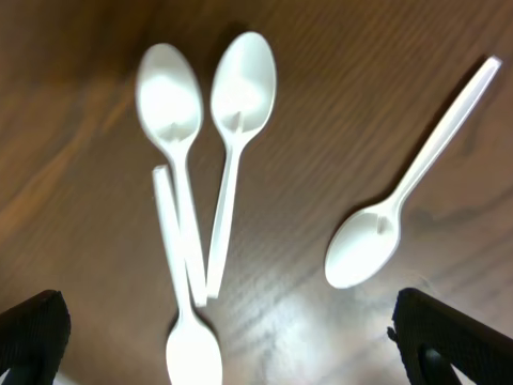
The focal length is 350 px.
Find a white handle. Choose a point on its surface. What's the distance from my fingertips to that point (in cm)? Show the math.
Where the fingertips would meet: at (223, 318), depth ≈ 9.5 cm
White handle: at (466, 101), depth ≈ 20.9 cm
Ahead = object depth − fingertip depth = 20.9 − 9.5 = 11.4 cm
Right of the fingertips ≈ 14.8 cm
Down from the fingertips ≈ -8.9 cm
Distance = √(ahead² + right² + down²) = √(11.4² + 14.8² + (-8.9)²) = 20.7 cm
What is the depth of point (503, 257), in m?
0.225
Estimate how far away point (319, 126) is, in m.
0.217
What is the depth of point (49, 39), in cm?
21.5
